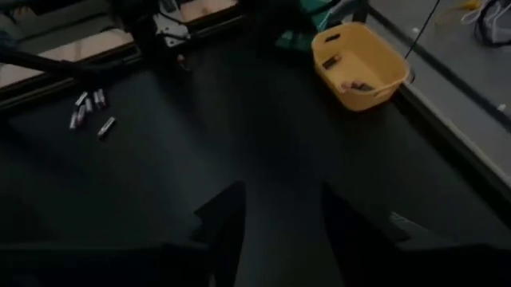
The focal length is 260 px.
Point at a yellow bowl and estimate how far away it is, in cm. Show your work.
Position in the image: (359, 55)
Opposite edges: (327, 29), (388, 99)
Apparent size = √((388 − 327)² + (99 − 29)²) = 93 px
Physical size ≈ 16.4 cm
Distance from the camera = focal length × physical size ÷ apparent size = 260 × 16.4 ÷ 93 = 45.8 cm
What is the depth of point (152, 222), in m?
0.373
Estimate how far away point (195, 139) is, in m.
0.439
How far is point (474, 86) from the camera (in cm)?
146.0
